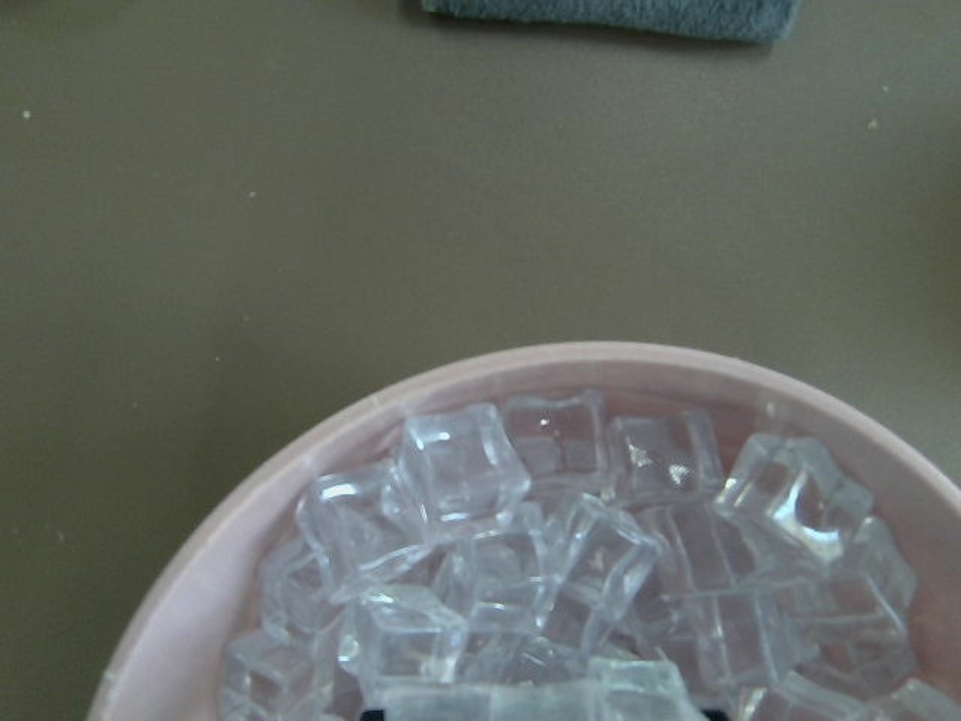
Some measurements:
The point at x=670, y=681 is 0.086 m above the tabletop.
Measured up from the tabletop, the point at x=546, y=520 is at 0.066 m.
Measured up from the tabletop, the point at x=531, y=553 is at 0.067 m.
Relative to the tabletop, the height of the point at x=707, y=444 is 0.072 m.
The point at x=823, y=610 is 0.074 m above the tabletop.
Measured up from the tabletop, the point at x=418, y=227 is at 0.000 m.
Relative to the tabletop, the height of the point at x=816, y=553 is 0.078 m.
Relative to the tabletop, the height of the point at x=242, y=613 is 0.060 m.
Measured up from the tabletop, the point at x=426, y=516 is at 0.070 m.
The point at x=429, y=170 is 0.000 m above the tabletop.
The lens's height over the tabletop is 0.230 m.
